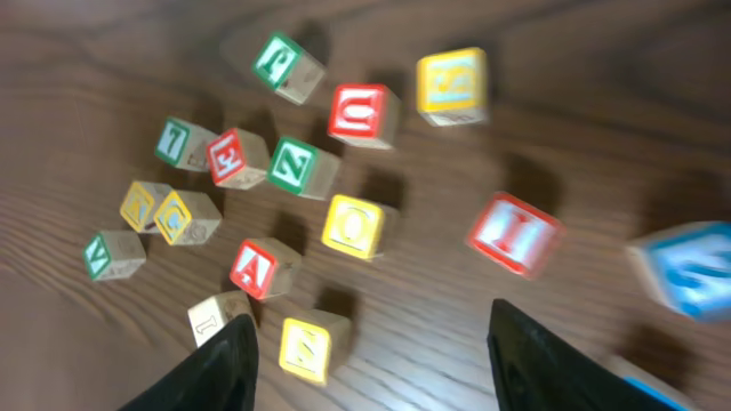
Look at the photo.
From the jaws, how far left or right is the green-lettered cube located at [115, 257]? Give it in centimeters. A rough figure will do. Answer in JSON. Use signs: + is left. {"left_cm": 20}
sideways move needed to align with the pale block located at [189, 217]? Give it in centimeters. A rough figure will do. Answer in JSON. Count left as positive. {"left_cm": 12}
Estimate how much forward motion is left before the fingertips draw level with the pale block located at [189, 217]. Give it in centimeters. A rough figure will do. Answer in JSON. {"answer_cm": 16}
